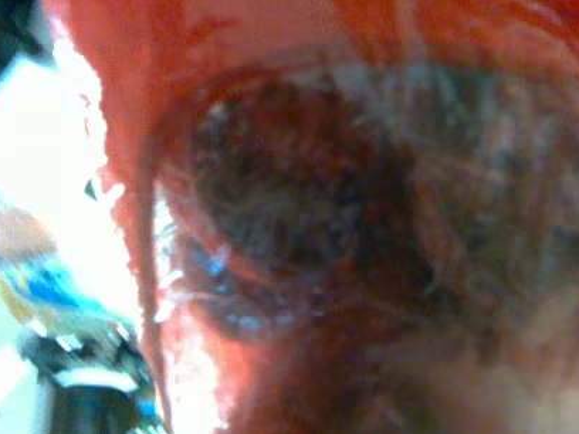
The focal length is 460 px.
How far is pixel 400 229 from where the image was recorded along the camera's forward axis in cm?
14.5

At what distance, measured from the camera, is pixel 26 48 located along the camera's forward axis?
26.9 cm

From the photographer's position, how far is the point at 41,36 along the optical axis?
10.52 inches

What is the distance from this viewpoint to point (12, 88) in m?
0.291
